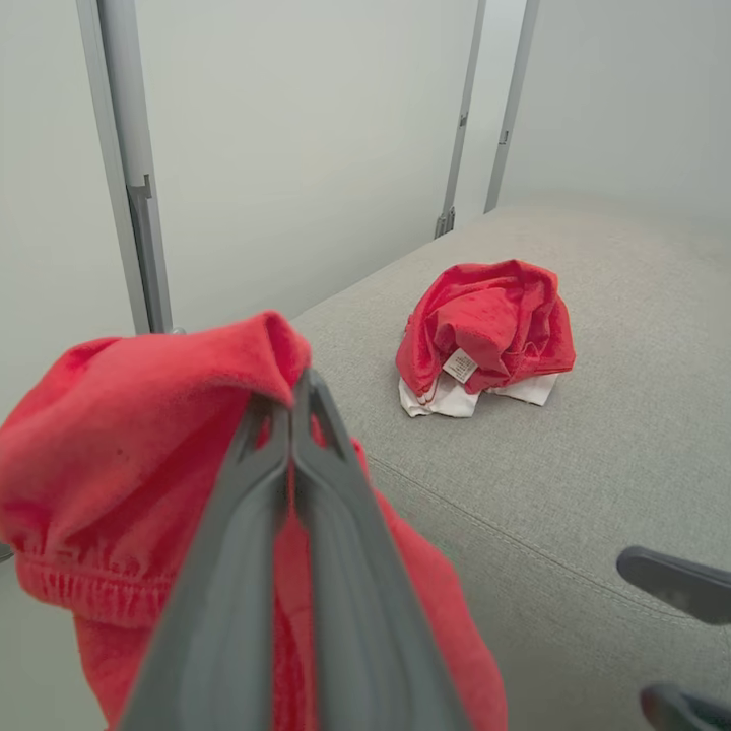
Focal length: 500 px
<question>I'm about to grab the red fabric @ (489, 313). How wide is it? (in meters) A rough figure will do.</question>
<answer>0.16 m</answer>
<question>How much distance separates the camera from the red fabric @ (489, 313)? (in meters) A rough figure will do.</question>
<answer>0.44 m</answer>
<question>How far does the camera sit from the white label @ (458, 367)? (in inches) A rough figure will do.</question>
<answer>18 in</answer>
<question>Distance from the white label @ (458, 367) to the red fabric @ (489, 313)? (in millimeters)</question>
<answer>60 mm</answer>
